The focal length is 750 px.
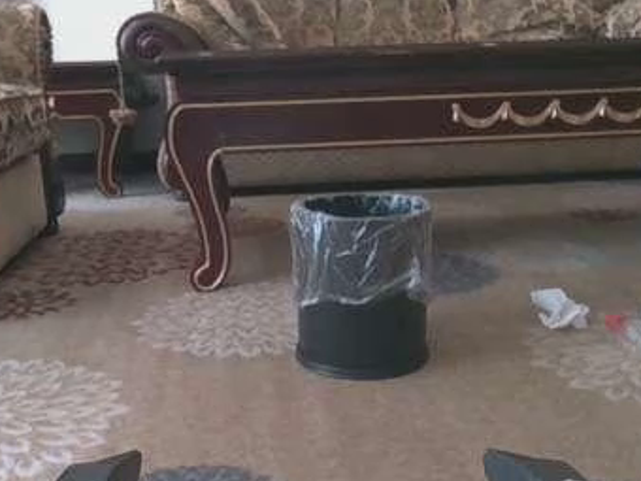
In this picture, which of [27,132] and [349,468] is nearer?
[349,468]

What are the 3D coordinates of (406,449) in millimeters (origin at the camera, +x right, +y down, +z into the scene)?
(111, 273, 959)

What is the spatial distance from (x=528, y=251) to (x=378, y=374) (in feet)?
2.919

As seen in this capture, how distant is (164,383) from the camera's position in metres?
1.168

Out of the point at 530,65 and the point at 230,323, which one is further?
the point at 530,65

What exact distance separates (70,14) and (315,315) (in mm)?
2761

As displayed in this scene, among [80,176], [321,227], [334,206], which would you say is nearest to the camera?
[321,227]

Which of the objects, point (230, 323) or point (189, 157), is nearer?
point (230, 323)

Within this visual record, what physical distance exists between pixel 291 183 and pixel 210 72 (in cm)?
127.8

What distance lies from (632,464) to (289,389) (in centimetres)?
49.2

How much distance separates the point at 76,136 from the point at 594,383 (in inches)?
114.19

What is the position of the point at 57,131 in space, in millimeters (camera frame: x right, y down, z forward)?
(-1225, -506, 3429)

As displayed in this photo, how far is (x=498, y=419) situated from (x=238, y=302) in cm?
68.7

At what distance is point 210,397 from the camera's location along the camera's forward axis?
1.119m

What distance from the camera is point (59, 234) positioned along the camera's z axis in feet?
7.335

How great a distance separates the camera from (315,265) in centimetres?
116.0

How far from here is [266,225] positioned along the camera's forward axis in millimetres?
2304

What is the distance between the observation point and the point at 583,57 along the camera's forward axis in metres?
1.634

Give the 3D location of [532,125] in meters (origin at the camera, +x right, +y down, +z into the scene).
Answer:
(0.459, -0.248, 1.673)

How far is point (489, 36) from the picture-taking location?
325.4 cm

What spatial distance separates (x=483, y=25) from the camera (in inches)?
129.45

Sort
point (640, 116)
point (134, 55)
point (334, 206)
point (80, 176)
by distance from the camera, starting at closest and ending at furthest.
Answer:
point (334, 206) → point (640, 116) → point (134, 55) → point (80, 176)

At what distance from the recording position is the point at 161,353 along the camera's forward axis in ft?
4.255
